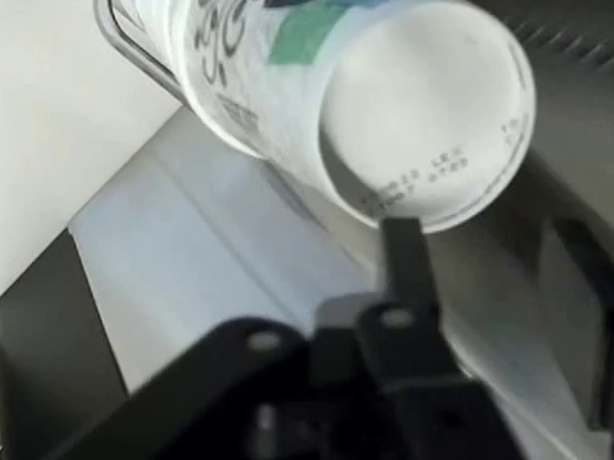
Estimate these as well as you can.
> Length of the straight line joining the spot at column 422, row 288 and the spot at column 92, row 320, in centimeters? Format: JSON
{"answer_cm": 31.7}
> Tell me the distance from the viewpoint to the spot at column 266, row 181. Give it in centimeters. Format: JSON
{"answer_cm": 41.5}
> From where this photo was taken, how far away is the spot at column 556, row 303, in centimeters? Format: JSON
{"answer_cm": 16.6}
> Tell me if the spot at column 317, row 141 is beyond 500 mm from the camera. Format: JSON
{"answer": false}
